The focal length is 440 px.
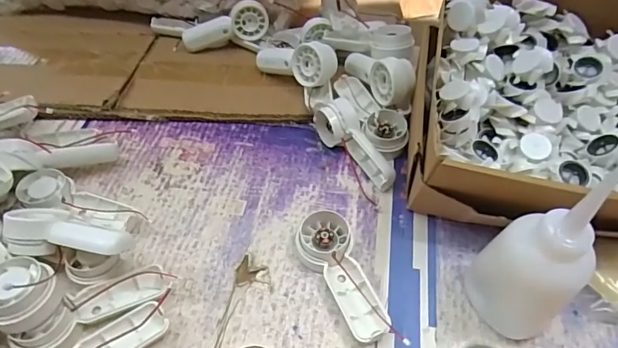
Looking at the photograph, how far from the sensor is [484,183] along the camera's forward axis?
0.307 m

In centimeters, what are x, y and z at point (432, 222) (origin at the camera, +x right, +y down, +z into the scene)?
(11.1, 4.4, 39.1)

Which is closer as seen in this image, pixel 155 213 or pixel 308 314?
pixel 308 314

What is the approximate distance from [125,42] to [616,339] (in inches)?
24.82

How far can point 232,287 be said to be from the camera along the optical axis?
0.357 metres

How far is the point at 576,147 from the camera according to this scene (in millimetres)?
361

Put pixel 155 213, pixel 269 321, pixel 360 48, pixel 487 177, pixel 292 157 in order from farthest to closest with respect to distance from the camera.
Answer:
pixel 360 48
pixel 292 157
pixel 155 213
pixel 269 321
pixel 487 177

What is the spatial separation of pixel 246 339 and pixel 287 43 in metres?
0.362

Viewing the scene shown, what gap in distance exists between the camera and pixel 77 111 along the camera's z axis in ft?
1.565

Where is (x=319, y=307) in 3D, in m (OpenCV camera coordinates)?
(0.008, 0.106, 0.345)

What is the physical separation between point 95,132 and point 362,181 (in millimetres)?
281

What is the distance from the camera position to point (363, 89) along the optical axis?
47.8cm

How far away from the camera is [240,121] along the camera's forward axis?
19.14 inches

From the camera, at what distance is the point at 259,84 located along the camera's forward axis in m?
0.525

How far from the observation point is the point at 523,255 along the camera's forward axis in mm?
279

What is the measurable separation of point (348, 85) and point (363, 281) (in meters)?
0.230

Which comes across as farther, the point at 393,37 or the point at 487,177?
the point at 393,37

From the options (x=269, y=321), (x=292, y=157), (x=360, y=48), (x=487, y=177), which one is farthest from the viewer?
(x=360, y=48)

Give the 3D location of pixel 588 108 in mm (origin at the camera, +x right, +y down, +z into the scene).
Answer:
(242, -57, 377)

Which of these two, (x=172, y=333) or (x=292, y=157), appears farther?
(x=292, y=157)

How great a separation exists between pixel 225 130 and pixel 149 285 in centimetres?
19.2

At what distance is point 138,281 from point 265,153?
17.8 centimetres

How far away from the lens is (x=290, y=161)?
0.450 meters
